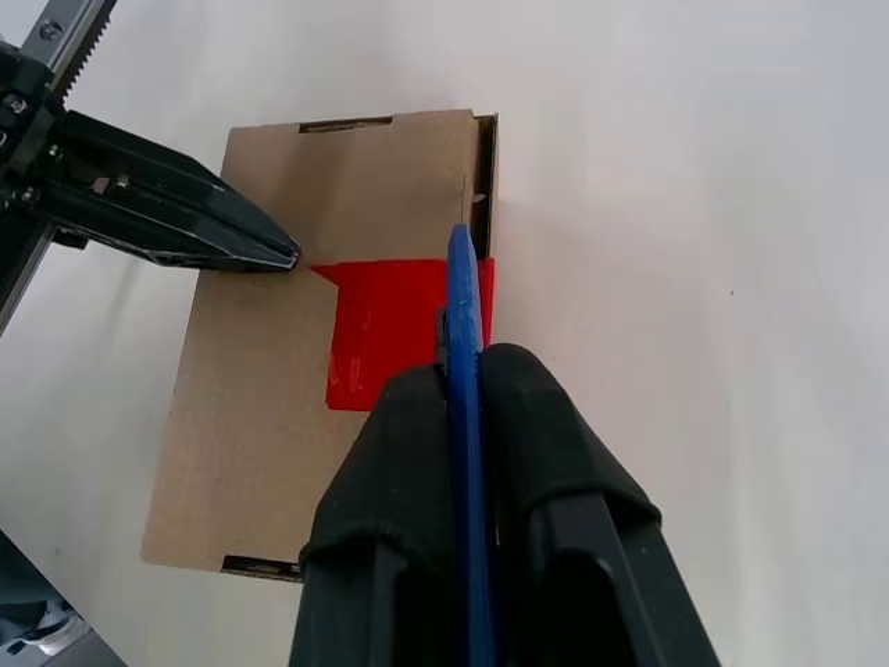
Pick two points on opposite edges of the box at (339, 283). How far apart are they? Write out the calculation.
Actual size ≈ 13.9 cm
Edges: (275, 577), (376, 118)
Size in pixels = √((376 − 275)² + (577 − 118)²) = 470 px
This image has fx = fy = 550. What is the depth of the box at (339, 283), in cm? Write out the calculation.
Depth = focal length × actual size / size in pixels = 550 × 13.9 / 470 = 16.3 cm
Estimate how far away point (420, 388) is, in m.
0.078
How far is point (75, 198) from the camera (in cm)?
15.3
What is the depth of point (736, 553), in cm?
17.3
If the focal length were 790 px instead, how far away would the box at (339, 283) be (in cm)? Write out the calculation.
Depth = focal length × actual size / size in pixels = 790 × 13.9 / 470 = 23.4 cm
